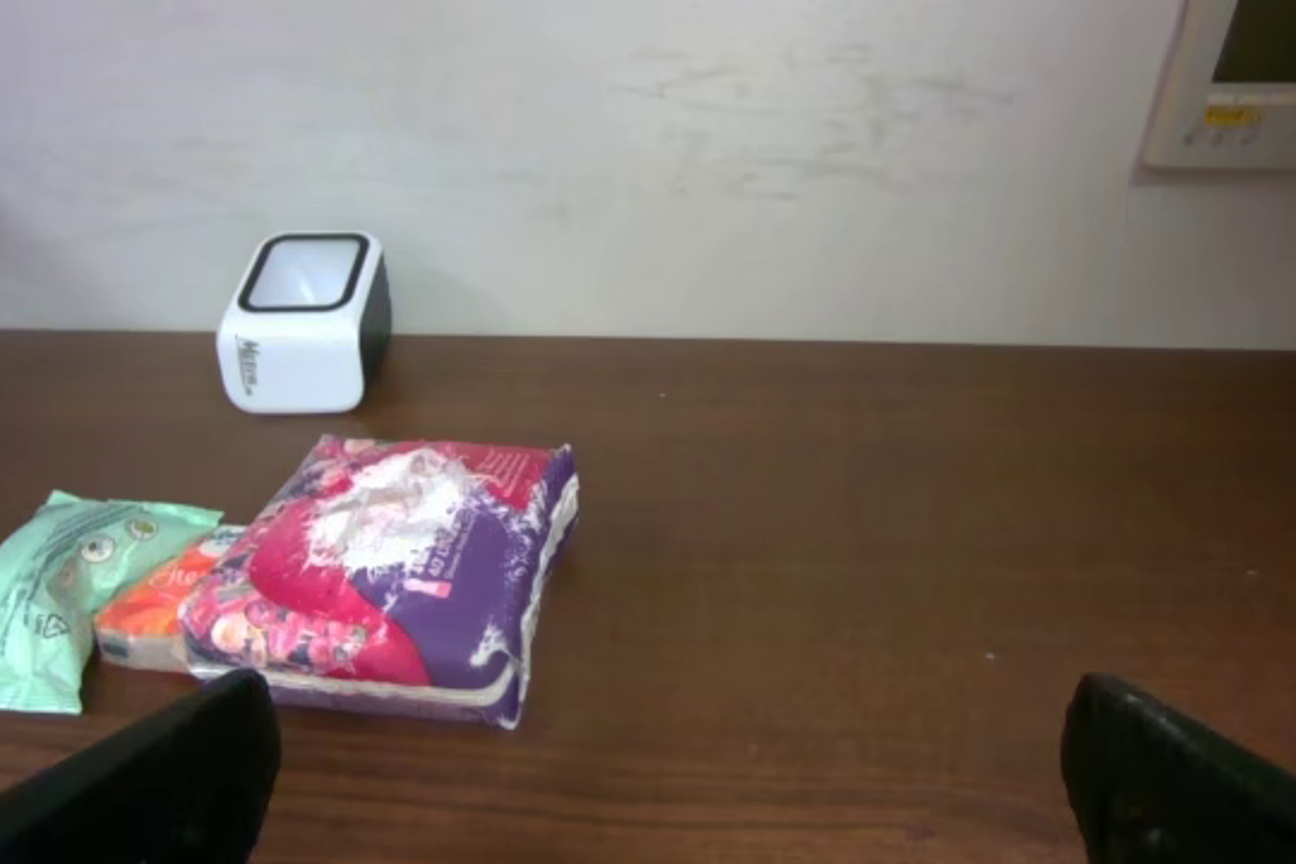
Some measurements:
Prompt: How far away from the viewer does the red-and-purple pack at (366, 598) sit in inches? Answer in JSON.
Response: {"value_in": 10.8}

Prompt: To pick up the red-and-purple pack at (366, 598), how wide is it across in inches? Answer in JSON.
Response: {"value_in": 4.8}

